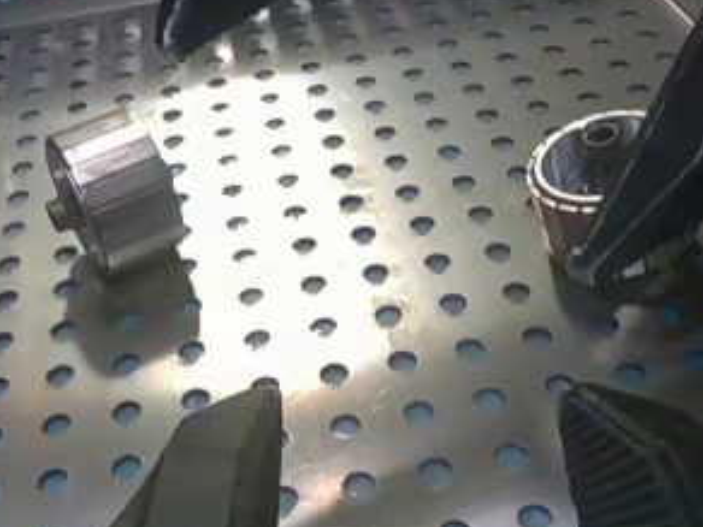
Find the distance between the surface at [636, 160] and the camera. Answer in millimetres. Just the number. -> 118
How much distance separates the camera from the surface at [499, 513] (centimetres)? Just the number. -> 17.1
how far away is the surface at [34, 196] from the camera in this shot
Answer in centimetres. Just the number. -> 26.5
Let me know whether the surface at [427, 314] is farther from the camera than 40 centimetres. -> nope
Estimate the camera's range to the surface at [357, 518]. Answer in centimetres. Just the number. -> 17.3
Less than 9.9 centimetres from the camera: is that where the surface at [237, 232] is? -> nope
